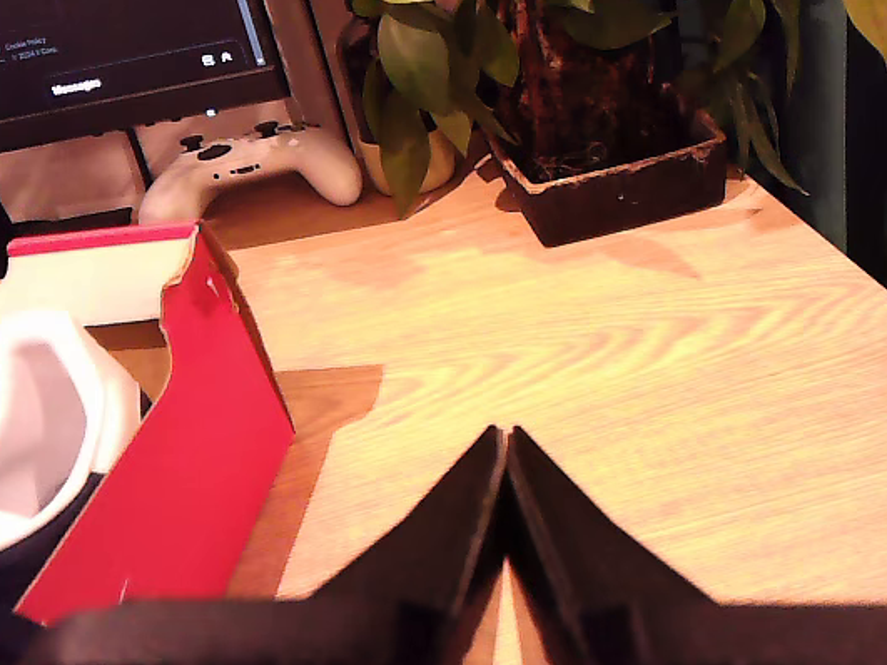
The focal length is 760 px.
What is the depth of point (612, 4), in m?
0.413
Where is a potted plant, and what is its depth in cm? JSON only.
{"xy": [600, 146], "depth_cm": 50.3}
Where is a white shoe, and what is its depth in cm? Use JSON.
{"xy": [57, 418], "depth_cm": 26.8}
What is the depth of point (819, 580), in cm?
24.3
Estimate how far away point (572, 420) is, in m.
0.324
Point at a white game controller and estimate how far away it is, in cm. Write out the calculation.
Location: (179, 196)
Opposite edges: (158, 179), (352, 158)
Size in pixels = √((352 − 158)² + (179 − 158)²) = 195 px
True size ≈ 13.8 cm
Distance = focal length × true size / size in pixels = 760 × 13.8 / 195 = 53.8 cm
